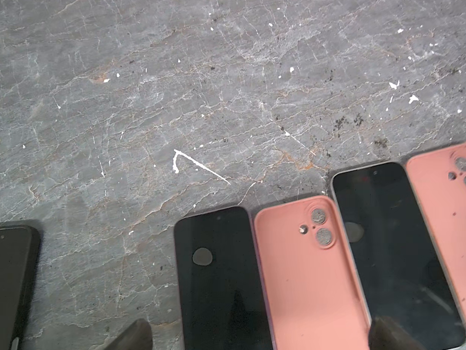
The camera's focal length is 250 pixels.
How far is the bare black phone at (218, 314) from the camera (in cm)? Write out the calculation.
Actual span ≈ 6.9 cm
Opposite edges: (182, 321), (266, 307)
Apparent span = √((266 − 182)² + (321 − 307)²) = 85 px
Distance = focal length × actual span ÷ apparent span = 250 × 6.9 ÷ 85 = 20.3 cm
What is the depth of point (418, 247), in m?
0.216
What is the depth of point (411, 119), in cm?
26.2
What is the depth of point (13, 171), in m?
0.265
